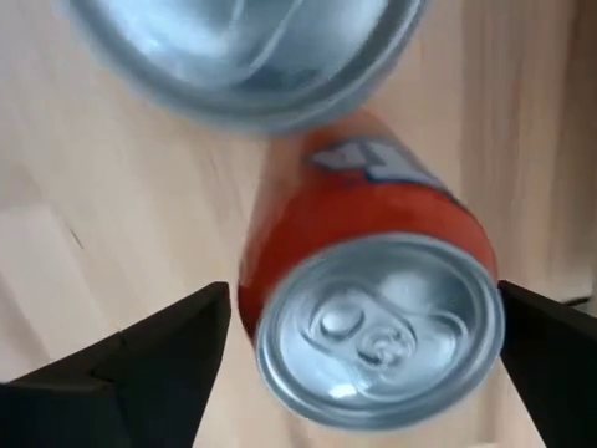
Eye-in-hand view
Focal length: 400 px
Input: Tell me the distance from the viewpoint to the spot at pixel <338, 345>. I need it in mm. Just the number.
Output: 86
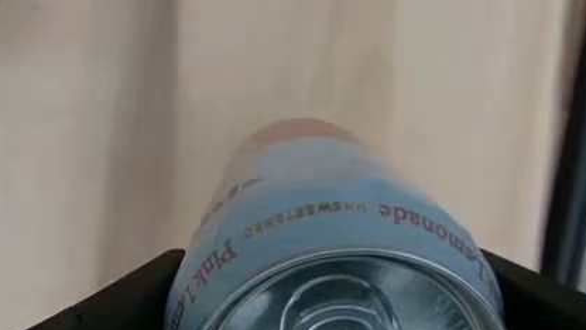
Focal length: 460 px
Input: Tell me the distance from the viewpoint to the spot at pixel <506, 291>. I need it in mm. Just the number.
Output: 86
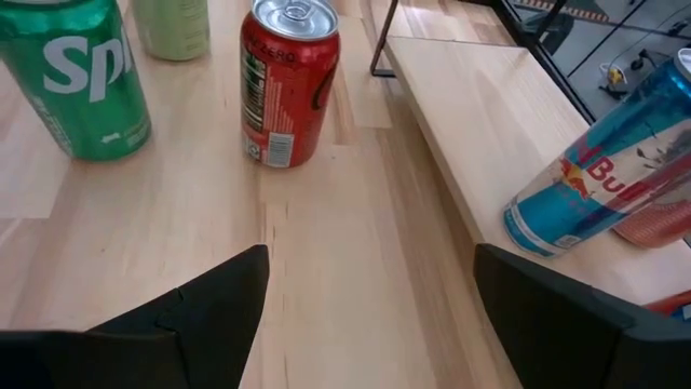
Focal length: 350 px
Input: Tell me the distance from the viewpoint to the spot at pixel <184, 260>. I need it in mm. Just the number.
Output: 236
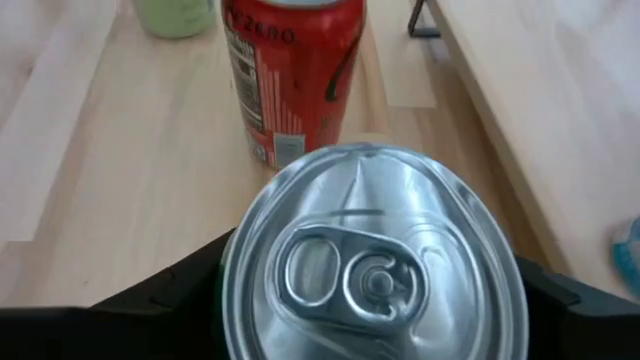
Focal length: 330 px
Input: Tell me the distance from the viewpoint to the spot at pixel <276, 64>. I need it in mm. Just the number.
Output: 139
